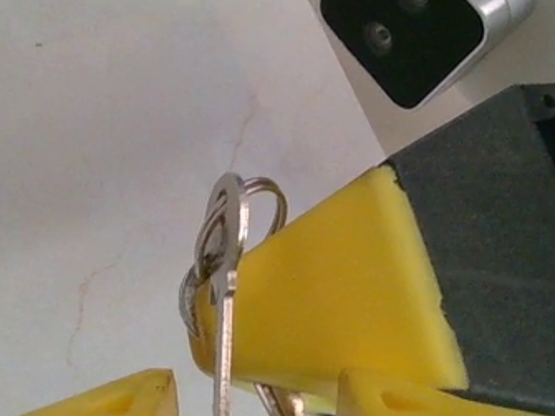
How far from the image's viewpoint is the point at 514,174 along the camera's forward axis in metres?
0.110

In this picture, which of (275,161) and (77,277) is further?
(275,161)

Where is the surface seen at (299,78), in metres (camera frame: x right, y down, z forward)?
(0.017, -0.101, 0.504)

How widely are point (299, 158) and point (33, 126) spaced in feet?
0.737

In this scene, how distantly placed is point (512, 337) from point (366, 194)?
30mm

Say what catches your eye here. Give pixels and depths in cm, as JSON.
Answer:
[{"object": "small silver key", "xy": [224, 360], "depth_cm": 10.0}]

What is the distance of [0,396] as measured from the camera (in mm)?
199

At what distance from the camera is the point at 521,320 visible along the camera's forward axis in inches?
3.94

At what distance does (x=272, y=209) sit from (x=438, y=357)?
0.295 metres

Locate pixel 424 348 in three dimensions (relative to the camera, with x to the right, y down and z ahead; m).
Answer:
(0.020, 0.019, 0.093)

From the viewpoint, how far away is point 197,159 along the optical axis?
1.115ft

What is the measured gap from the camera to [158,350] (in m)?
0.264

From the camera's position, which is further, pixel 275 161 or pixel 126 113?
pixel 275 161

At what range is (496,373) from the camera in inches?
3.75

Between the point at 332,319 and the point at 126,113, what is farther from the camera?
the point at 126,113

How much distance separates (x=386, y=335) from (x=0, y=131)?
0.189 meters

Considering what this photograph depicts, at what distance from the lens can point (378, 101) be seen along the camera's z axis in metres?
0.660

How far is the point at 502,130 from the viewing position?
112 mm
